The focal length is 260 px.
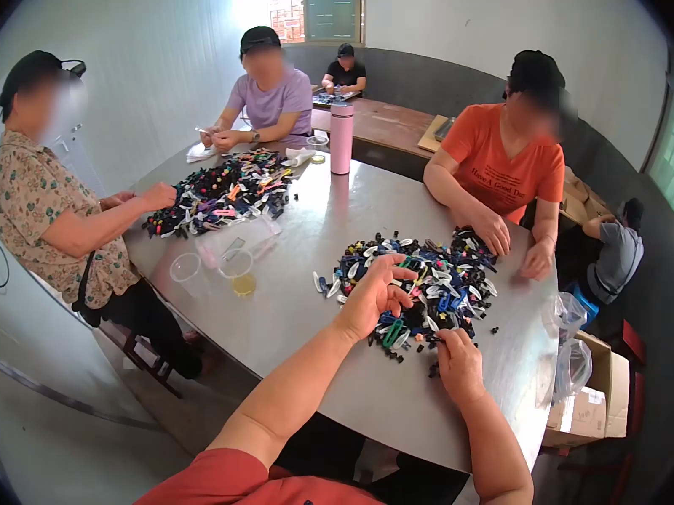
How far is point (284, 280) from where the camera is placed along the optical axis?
0.52 meters

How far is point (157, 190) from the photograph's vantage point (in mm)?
552

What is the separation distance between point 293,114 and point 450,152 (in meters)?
0.65

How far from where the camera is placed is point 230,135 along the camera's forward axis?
790 millimetres

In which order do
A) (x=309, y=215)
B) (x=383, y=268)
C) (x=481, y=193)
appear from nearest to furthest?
(x=383, y=268) < (x=309, y=215) < (x=481, y=193)

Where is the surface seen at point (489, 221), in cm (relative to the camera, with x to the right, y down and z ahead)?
(37.2, -7.5, 55.0)

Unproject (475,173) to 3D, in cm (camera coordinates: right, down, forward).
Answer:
(43.3, -24.8, 70.2)

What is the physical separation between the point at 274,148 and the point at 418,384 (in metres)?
0.92

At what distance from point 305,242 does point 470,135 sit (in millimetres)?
592

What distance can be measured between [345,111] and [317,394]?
0.67m

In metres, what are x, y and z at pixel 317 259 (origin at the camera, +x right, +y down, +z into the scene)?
(-0.043, 0.014, 0.560)

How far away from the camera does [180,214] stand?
64.9 centimetres

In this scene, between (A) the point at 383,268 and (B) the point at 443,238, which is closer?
(A) the point at 383,268

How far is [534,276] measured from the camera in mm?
465

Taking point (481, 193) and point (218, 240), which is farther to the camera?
point (481, 193)

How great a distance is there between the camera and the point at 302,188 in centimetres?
73.4

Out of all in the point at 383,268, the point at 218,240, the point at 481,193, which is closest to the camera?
the point at 383,268

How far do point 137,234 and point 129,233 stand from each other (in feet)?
0.17

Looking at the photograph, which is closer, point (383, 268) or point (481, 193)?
point (383, 268)

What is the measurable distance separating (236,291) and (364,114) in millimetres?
1839

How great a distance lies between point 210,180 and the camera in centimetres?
70.1

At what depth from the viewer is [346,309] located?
1.189ft

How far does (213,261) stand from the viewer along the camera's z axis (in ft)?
1.77
